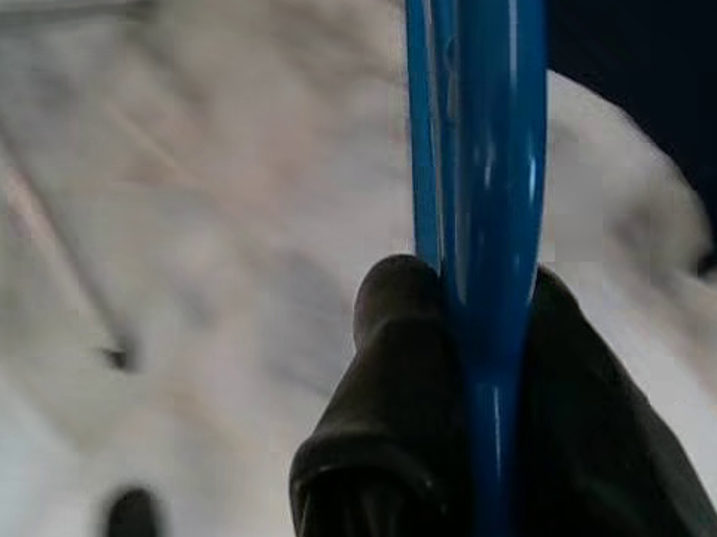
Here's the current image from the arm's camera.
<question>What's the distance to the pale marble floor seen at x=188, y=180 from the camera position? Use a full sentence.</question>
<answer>The camera sees the pale marble floor seen at x=188, y=180 at a depth of 0.760 metres.</answer>
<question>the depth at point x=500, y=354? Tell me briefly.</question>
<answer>By my estimate, point x=500, y=354 is 0.064 metres from the camera.</answer>
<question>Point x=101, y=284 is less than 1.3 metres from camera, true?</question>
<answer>yes</answer>
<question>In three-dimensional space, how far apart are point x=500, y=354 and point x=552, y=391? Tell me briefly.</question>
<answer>From point x=500, y=354 to point x=552, y=391 it is 0.006 metres.</answer>
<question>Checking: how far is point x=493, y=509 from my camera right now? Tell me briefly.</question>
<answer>The range from the camera to point x=493, y=509 is 0.063 metres.</answer>
